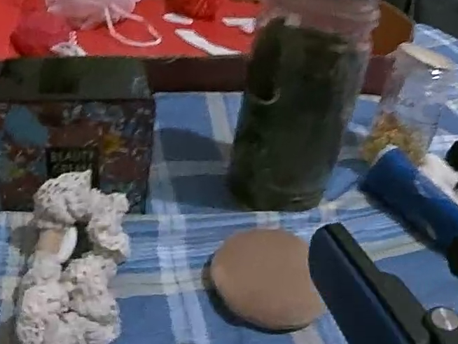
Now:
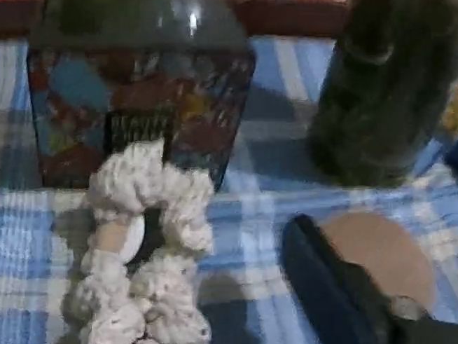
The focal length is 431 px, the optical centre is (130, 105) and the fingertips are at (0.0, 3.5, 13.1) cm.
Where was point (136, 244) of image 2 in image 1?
[70, 249]
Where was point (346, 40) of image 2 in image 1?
[246, 88]
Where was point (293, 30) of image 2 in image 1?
[226, 84]
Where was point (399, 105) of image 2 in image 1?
[296, 140]
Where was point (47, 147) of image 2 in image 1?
[4, 176]
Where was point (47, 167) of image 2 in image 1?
[5, 193]
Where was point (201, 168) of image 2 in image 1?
[121, 192]
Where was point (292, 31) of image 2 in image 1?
[226, 84]
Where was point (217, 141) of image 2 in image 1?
[135, 172]
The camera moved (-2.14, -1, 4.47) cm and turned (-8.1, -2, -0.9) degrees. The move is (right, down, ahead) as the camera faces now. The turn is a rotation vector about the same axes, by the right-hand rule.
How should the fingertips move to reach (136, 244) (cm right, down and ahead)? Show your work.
In image 1: (70, 249)
Lens distortion: small
With the camera's turn undone = (70, 249) rotated by (8.1, 2, 0.9) degrees = (85, 183)
Disparity in y = 183 - 244 = -61 px
Pixels from centre = 183 - 105 = 78 px
Depth = (focal length * move down - pixels from centre * move ahead) / disparity = (431 * (-1) - 78 * 4.47) / (-61) = (-431 - 348.66) / (-61) = -779.66 / (-61) = 12.8 cm
Right of the camera ~ 0.2 cm
Down from the camera ~ 4.3 cm
From the fingertips = (right, down, depth) - fingertips = (0.2, 4.3, 12.8) - (0.0, 3.5, 13.1) = (0.2, 0.8, -0.3) cm
Between the fingers? yes
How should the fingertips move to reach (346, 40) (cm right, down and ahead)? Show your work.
In image 1: (246, 88)
Lens distortion: too large to triangulate
Depth ~ 15.4 cm
Right of the camera ~ 8.5 cm
Down from the camera ~ -2.6 cm
From the fingertips = (right, down, depth) - fingertips = (8.5, -2.6, 15.4) - (0.0, 3.5, 13.1) = (8.5, -6.1, 2.3) cm
Between the fingers? no
